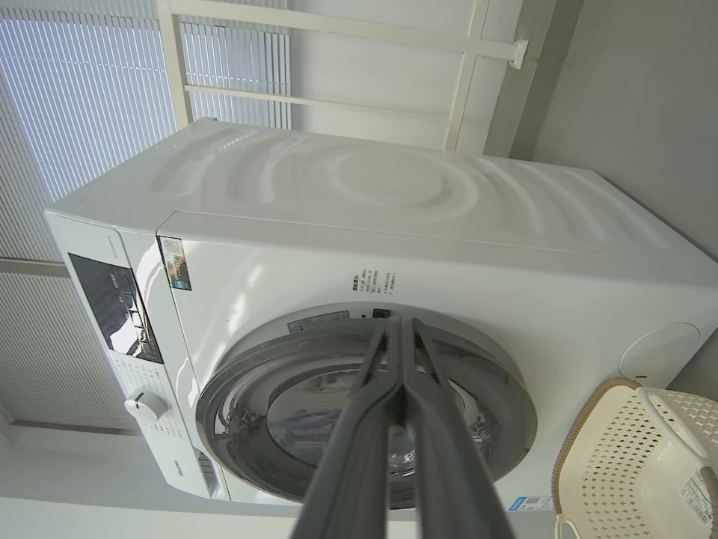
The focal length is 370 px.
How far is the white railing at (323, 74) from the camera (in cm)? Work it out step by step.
Physical size ≈ 82.0 cm
Endpoints: (167, 74), (472, 74)
Apparent size = 472 - 167 = 305 px
Depth = focal length · physical size / apparent size = 370 · 82.0 / 305 = 99.5 cm
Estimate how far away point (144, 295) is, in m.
0.415
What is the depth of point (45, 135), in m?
1.089
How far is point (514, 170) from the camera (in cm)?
66.5
